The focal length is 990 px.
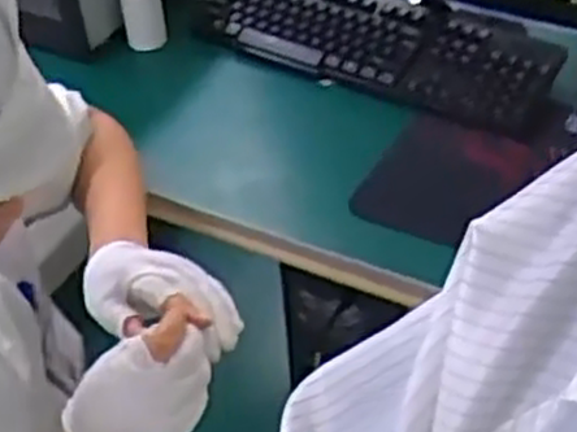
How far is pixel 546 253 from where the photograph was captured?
29.6 centimetres

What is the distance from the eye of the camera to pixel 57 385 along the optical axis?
90.5 centimetres

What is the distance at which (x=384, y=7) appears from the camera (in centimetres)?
113.6

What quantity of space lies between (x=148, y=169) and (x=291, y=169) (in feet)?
0.48

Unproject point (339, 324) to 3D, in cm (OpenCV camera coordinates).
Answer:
(6.0, 12.8, 116.3)

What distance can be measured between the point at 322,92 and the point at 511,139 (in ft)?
0.72

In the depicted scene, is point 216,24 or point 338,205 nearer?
point 338,205

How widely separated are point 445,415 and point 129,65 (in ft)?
3.07

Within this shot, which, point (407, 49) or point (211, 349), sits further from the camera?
point (407, 49)

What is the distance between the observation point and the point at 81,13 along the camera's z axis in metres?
1.18

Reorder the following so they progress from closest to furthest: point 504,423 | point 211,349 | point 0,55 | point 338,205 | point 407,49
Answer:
1. point 504,423
2. point 0,55
3. point 211,349
4. point 338,205
5. point 407,49

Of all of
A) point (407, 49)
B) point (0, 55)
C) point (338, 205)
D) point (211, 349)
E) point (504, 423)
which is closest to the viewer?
point (504, 423)

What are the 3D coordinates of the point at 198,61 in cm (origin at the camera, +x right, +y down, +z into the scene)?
(-10.7, -18.3, 116.6)

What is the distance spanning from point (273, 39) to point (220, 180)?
22.2 centimetres

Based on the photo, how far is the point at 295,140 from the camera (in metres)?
1.05

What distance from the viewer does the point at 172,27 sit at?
3.879 ft

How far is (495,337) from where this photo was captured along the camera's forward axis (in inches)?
11.76

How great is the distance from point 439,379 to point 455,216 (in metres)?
0.67

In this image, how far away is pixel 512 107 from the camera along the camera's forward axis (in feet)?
3.39

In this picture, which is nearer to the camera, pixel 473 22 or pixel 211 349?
pixel 211 349

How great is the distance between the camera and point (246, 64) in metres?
1.14

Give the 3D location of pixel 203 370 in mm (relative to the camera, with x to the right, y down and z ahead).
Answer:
(-62, 113, 733)

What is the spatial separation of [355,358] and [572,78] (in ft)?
2.42
